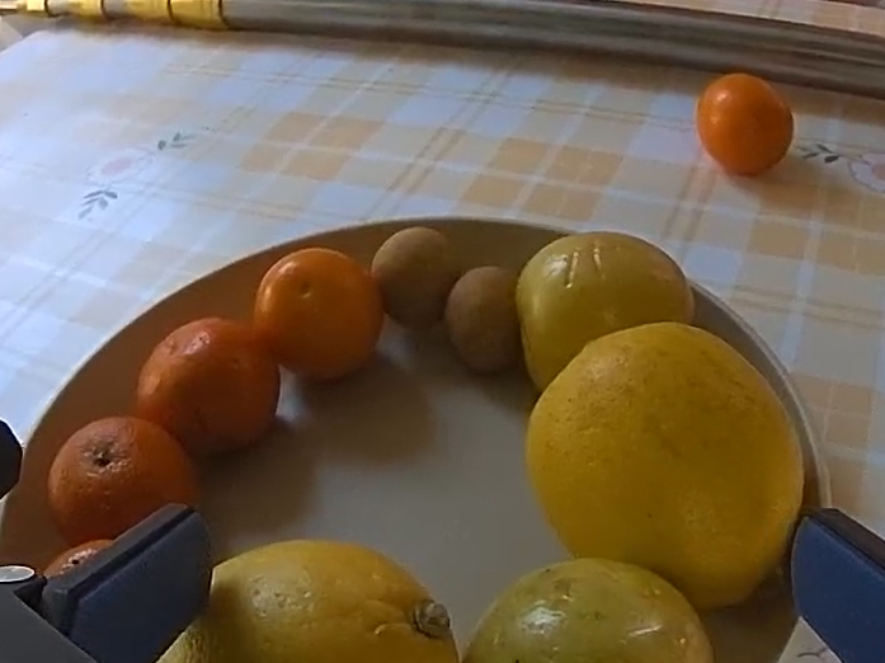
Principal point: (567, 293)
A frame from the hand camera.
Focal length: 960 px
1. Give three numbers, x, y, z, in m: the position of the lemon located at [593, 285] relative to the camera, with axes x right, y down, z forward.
(0.021, -0.004, 0.230)
